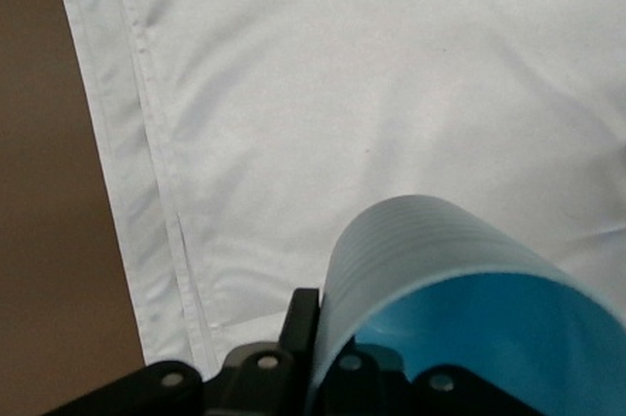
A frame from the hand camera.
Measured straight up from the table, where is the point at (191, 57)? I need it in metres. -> It's 0.000 m up.
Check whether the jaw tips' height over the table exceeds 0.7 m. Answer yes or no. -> no
